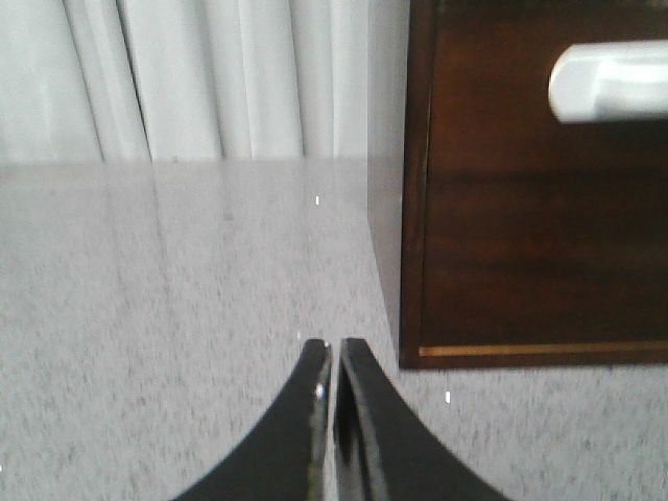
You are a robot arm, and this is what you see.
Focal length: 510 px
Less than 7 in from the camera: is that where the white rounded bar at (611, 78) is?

no

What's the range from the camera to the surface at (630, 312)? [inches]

11.7

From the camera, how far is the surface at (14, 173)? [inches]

30.6

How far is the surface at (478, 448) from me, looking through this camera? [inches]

10.3

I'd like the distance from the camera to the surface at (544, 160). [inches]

10.4

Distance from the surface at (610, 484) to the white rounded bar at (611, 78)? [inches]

7.3

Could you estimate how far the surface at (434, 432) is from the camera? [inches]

10.7

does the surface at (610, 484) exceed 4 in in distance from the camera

yes

